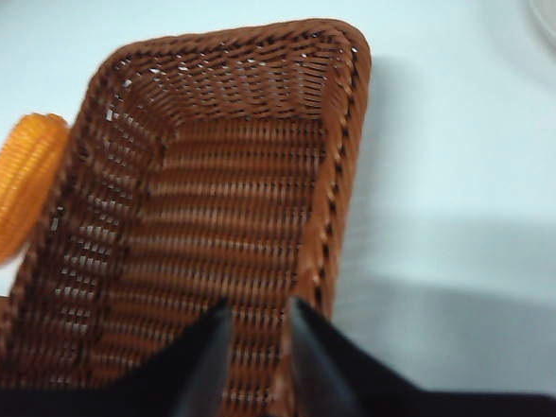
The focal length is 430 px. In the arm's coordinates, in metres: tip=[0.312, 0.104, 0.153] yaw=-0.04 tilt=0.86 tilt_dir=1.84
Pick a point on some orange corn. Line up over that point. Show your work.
Orange corn: pixel (12, 194)
Spot straight below the gripper: (331, 362)
Offset right in the picture ≈ -0.223 m
Offset up in the picture ≈ 0.121 m
Picture right, in the arm's axes = (cos(yaw), sin(yaw)) = (cos(-0.04), sin(-0.04)) = (0.999, -0.040)
Picture up, in the arm's axes = (-sin(yaw), cos(yaw)) = (0.040, 0.999)
Move = offset right × picture right + offset up × picture up = -0.223 × (0.999, -0.040) + 0.121 × (0.040, 0.999) = (-0.218, 0.130) m
New position = tip + move = (0.312, 0.104) + (-0.218, 0.130) = (0.094, 0.234) m
Length of the move = √((-0.218)² + 0.130²) = 0.254 m
Already lined up (within 0.02 m)? 0.254 ≥ 0.02, so no
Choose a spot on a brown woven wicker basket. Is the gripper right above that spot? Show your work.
Brown woven wicker basket: pixel (203, 184)
Spot straight below the gripper: (331, 362)
Offset right in the picture ≈ -0.081 m
Offset up in the picture ≈ 0.121 m
Picture right, in the arm's axes = (cos(yaw), sin(yaw)) = (cos(-0.04), sin(-0.04)) = (0.999, -0.040)
Picture up, in the arm's axes = (-sin(yaw), cos(yaw)) = (0.040, 0.999)
Move = offset right × picture right + offset up × picture up = -0.081 × (0.999, -0.040) + 0.121 × (0.040, 0.999) = (-0.076, 0.124) m
New position = tip + move = (0.312, 0.104) + (-0.076, 0.124) = (0.236, 0.228) m
Length of the move = √((-0.076)² + 0.124²) = 0.145 m
Lined up (within 0.02 m)? 0.145 ≥ 0.02, so no
